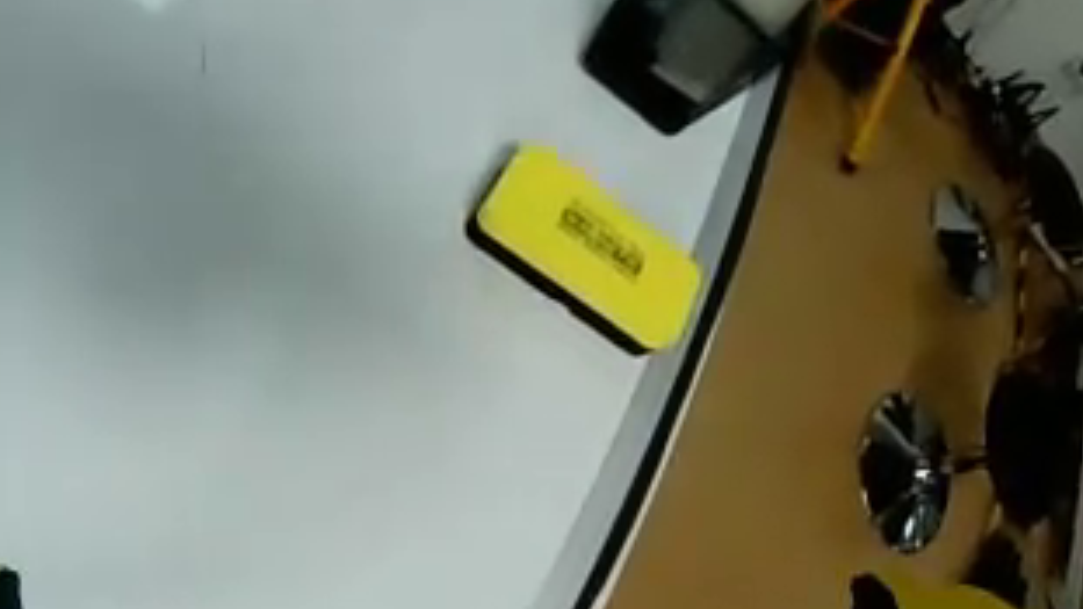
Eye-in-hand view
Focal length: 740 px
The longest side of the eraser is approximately 11.3 cm.
